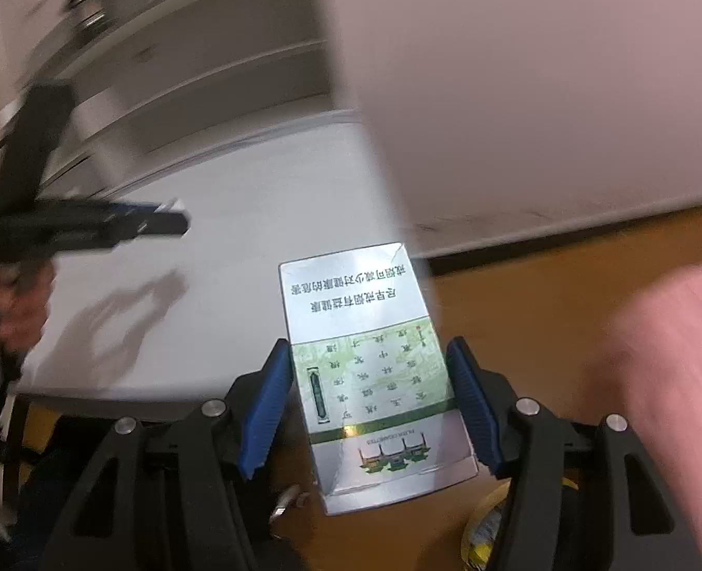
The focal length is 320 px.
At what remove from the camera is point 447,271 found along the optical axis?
3.386ft

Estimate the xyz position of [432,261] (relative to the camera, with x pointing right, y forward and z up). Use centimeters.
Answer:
(25.8, 99.3, 7.4)

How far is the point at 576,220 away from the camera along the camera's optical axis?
0.937 metres

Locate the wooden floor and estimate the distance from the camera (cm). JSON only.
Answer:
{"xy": [526, 302], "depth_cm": 89.7}

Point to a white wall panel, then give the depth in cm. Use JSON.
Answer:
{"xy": [526, 83], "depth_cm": 58.8}

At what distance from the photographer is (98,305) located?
0.257 m

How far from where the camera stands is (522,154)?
741mm

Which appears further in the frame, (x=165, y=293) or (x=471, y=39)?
(x=471, y=39)

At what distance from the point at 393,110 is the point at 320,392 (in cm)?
69.3

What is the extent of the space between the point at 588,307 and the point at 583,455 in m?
1.042

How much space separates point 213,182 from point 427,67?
1.718ft

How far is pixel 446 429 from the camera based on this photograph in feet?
0.330

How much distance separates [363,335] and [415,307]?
0.023m

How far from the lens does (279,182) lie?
32.2cm

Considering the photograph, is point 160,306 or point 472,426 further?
point 160,306

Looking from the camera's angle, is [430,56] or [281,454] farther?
[281,454]

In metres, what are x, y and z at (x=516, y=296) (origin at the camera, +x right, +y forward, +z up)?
(0.523, 0.923, -0.039)

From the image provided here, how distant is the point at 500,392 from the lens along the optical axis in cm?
8.2

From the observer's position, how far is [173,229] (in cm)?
20.5
